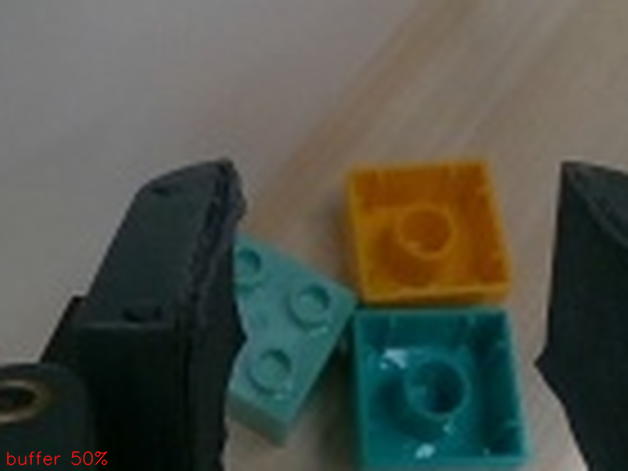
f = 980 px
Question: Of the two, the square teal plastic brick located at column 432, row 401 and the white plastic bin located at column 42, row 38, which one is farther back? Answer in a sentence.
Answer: Between the white plastic bin located at column 42, row 38 and the square teal plastic brick located at column 432, row 401, the one that lies farther from the camera is the square teal plastic brick.

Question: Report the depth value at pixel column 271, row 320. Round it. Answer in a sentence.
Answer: Relative to the camera, pixel column 271, row 320 sits at a depth of 20 centimeters.

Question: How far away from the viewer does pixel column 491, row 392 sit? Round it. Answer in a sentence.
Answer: Along the camera's viewing axis, pixel column 491, row 392 is 20 centimeters out.

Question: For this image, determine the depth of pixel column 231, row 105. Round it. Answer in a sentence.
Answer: Pixel column 231, row 105 has a depth from the camera of 18 centimeters.

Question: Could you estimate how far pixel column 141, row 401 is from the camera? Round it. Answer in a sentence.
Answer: The distance from the camera to pixel column 141, row 401 is 8 centimeters.

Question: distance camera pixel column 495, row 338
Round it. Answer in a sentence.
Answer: The range from the camera to pixel column 495, row 338 is 20 centimeters.

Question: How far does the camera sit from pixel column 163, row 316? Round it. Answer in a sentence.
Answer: From the lens, pixel column 163, row 316 is about 8 centimeters away.

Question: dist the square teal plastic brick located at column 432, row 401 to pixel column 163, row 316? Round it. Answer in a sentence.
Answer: From the square teal plastic brick located at column 432, row 401 to pixel column 163, row 316 it is 13 centimeters.

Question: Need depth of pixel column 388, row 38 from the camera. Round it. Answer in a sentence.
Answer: Pixel column 388, row 38 sits 25 centimeters from the camera.

